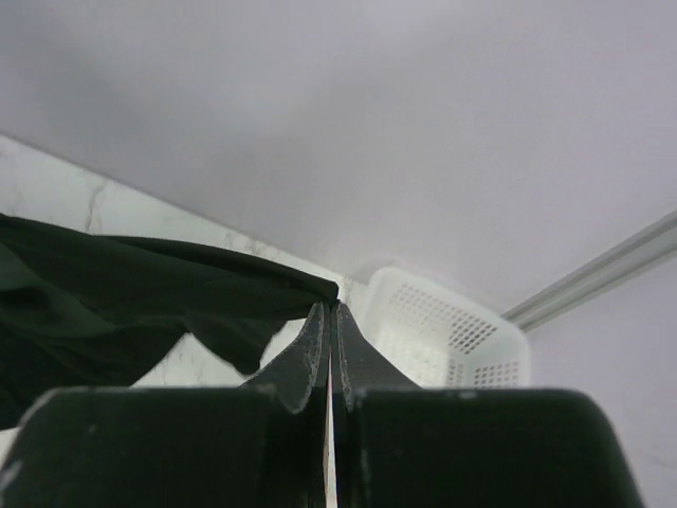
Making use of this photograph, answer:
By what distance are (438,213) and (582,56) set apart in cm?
23.0

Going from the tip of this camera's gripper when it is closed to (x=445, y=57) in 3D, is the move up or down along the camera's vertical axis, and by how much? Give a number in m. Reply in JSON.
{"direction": "up", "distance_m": 0.197}

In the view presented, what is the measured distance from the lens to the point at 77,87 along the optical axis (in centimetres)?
52.5

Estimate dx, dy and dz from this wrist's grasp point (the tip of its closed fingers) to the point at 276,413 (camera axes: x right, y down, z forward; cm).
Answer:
(-0.4, -0.6, -11.0)

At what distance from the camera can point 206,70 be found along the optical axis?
0.450 meters

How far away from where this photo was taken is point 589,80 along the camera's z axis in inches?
13.68

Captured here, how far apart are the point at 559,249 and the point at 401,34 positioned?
326 millimetres

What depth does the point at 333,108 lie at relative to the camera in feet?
1.457

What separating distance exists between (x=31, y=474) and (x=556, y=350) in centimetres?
62.3

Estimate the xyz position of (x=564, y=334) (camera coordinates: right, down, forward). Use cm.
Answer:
(30.4, 10.6, 54.7)

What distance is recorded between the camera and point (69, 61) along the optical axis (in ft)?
1.625

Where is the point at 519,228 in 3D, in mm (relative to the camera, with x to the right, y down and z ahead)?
(224, -33, 503)

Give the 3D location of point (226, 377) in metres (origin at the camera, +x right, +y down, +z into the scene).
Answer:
(-0.150, 0.167, 0.564)

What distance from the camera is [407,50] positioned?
372 millimetres

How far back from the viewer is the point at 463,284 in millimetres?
627

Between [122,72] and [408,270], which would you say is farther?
[408,270]

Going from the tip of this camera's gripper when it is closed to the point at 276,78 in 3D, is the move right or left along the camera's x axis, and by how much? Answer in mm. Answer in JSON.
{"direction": "left", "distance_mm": 61}

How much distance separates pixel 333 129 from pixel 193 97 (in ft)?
0.571

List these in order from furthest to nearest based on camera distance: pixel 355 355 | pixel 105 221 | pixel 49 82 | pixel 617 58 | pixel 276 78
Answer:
pixel 105 221 → pixel 49 82 → pixel 276 78 → pixel 617 58 → pixel 355 355

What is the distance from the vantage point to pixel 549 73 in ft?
1.156

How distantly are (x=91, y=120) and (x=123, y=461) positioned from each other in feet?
2.169

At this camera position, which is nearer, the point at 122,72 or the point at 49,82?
the point at 122,72

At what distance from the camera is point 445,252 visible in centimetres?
57.9

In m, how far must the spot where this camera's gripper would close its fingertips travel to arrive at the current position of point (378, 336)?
0.521

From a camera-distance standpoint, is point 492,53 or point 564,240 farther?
point 564,240

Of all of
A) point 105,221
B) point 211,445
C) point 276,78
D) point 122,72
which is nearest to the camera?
point 211,445

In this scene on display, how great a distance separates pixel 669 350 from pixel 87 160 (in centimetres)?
79.9
